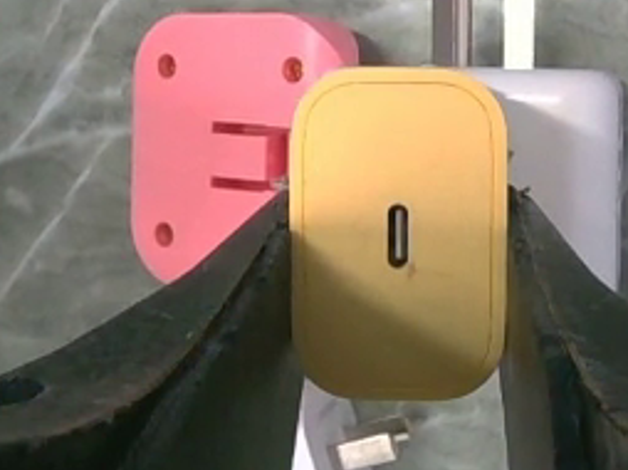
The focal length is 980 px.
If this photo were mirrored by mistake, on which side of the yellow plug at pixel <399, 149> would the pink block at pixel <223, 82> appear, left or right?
Right
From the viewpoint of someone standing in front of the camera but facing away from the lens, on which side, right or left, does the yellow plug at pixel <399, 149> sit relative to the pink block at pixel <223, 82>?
Right
